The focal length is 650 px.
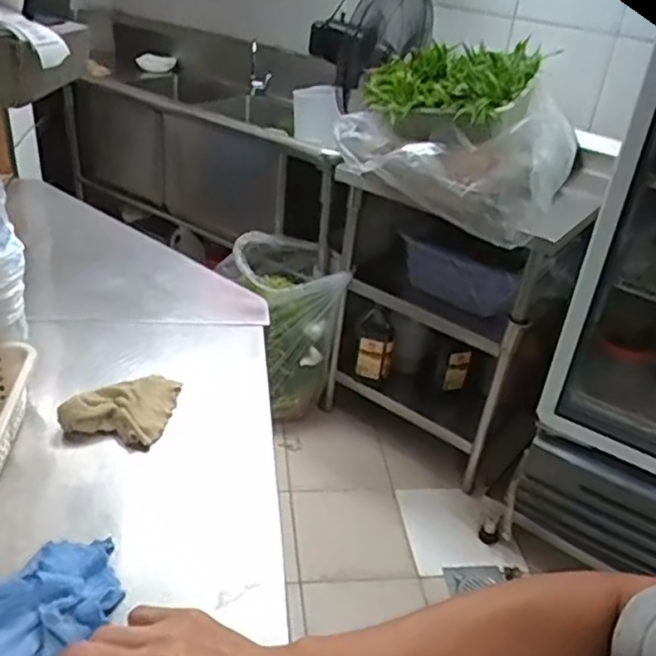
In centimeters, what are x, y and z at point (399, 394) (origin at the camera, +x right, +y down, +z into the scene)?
(20.8, 19.3, 189.0)

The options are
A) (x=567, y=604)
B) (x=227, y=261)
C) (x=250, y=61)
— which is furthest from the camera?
(x=250, y=61)

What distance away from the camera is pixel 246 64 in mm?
2210

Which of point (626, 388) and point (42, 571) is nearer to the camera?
point (42, 571)

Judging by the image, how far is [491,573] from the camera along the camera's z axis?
1.627 meters

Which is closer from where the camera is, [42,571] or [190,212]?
[42,571]

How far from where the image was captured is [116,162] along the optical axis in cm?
230.9

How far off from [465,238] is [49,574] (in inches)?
43.92

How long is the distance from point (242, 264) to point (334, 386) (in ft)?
1.509

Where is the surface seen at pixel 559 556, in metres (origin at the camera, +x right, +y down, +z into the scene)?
(0.558, 0.552, 1.578)

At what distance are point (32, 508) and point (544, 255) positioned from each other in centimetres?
112.2

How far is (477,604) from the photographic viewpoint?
1.172 feet

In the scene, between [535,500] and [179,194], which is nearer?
[535,500]

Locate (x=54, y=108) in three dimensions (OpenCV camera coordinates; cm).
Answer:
(-103.5, -83.0, 247.2)

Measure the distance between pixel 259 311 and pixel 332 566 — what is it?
3.056ft

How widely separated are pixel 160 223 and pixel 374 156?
1175 millimetres

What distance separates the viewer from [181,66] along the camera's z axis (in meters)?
2.404

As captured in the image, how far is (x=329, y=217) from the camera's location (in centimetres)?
176.1

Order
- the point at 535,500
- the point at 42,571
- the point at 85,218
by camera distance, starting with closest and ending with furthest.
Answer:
the point at 42,571 < the point at 85,218 < the point at 535,500

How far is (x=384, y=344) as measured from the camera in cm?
178.6

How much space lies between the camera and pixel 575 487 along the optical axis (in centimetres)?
146.6

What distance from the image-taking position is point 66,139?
244.4 centimetres

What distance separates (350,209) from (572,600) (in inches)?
54.92
